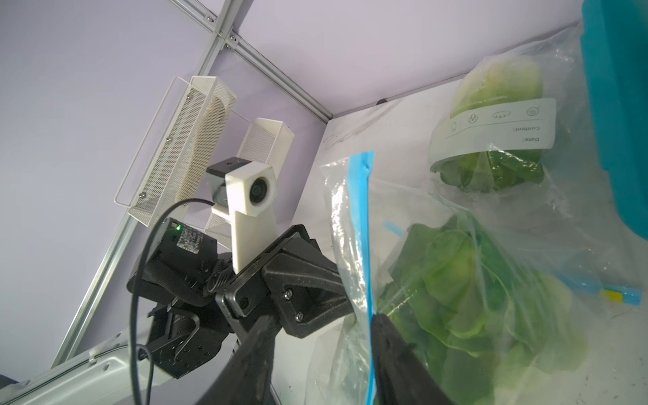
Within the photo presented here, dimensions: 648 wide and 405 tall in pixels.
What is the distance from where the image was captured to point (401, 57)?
490mm

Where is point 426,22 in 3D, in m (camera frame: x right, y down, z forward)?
(0.188, -0.290, 0.401)

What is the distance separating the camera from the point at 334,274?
0.167m

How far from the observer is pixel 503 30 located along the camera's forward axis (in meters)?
0.364

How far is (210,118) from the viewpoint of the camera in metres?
0.503

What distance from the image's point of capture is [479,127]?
264mm

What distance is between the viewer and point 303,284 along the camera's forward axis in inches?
6.68

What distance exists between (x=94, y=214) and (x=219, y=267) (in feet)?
1.625

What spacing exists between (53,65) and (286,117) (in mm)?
522

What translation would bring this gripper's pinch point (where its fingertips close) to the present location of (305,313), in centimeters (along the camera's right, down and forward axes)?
(-1.3, 3.8, 9.1)

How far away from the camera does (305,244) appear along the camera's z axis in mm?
199

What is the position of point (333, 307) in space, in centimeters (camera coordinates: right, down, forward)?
(1.1, 8.1, 17.9)

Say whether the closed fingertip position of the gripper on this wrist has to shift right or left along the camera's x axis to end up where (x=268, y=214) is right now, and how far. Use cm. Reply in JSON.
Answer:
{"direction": "left", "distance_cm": 4.5}

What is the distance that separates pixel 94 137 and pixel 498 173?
30.01 inches

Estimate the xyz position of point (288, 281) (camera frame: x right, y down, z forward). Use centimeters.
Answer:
(-2.4, 5.9, 17.2)

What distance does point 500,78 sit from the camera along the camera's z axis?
0.284 meters

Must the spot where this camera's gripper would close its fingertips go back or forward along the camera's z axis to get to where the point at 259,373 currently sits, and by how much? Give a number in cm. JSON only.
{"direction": "back", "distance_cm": 2.1}

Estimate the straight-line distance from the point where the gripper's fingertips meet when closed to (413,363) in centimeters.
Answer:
4.0

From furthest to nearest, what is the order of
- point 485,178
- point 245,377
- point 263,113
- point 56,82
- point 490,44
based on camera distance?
point 263,113
point 56,82
point 490,44
point 485,178
point 245,377

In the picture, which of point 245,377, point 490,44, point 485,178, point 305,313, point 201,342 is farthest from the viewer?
point 490,44

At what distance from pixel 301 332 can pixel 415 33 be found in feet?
1.649

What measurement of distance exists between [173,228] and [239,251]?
0.089 metres

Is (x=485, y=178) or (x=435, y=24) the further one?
(x=435, y=24)

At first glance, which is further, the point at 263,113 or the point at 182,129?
the point at 263,113

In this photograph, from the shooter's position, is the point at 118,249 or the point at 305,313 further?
the point at 118,249

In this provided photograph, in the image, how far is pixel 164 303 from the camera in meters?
0.227

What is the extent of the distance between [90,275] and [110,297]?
6.5 cm
